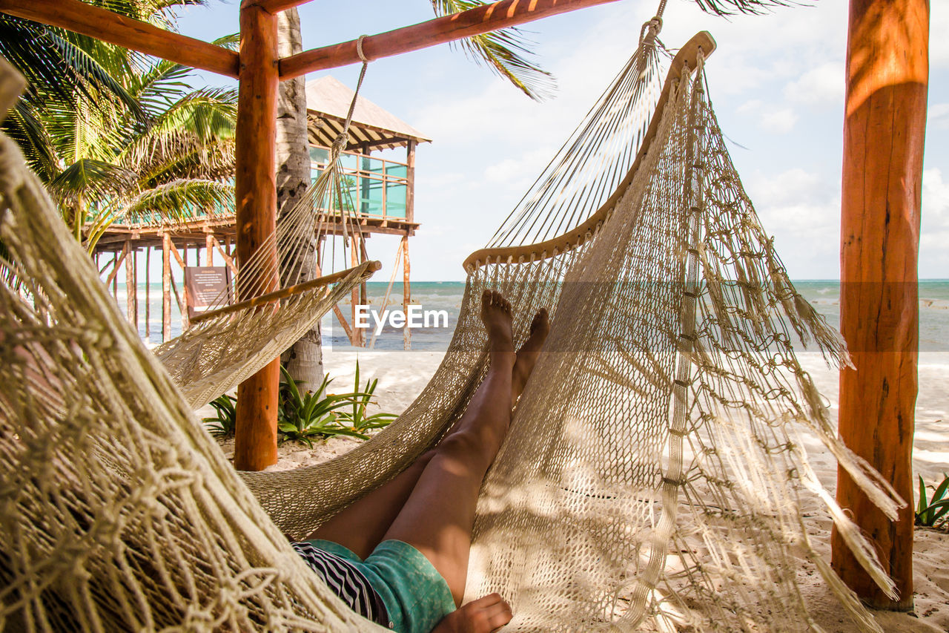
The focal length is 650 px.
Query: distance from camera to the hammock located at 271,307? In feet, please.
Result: Approximately 9.2 feet.
